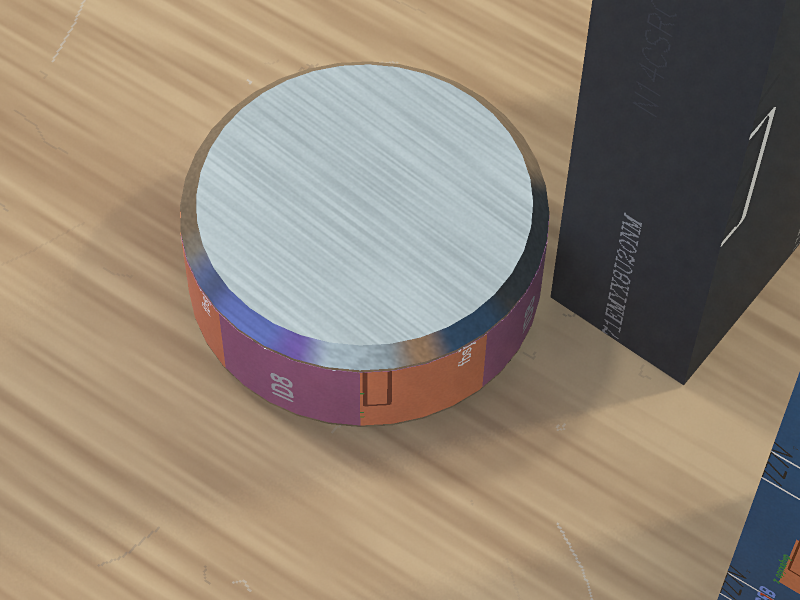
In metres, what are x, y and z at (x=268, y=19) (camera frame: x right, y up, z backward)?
(-0.035, 0.074, -0.548)

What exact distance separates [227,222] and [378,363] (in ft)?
0.161

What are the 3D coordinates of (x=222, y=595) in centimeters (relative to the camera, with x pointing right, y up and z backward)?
(-3.9, -6.6, -46.4)

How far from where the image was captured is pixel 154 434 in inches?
19.07

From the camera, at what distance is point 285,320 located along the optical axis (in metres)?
0.460

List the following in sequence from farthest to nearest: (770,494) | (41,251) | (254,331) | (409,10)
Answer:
1. (409,10)
2. (41,251)
3. (254,331)
4. (770,494)

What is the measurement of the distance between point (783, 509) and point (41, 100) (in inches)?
9.71

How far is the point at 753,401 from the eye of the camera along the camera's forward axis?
49.1cm

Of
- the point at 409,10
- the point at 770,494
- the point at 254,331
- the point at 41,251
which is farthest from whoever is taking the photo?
the point at 409,10

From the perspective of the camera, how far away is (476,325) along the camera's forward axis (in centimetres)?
46.2

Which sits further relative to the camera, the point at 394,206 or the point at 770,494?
the point at 394,206

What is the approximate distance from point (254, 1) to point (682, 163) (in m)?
0.165

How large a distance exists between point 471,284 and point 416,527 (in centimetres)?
5.7

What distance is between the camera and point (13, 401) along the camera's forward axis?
0.488 meters

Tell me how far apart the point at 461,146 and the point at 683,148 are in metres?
0.076

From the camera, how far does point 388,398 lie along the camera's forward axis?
0.470 metres

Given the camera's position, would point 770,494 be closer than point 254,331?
Yes

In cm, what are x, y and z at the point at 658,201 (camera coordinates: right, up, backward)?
(5.5, 2.1, -44.3)

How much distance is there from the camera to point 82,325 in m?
0.499

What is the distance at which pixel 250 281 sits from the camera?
465 millimetres

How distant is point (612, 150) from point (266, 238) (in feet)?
0.272

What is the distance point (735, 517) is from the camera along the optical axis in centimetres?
47.5

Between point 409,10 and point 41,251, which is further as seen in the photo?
point 409,10
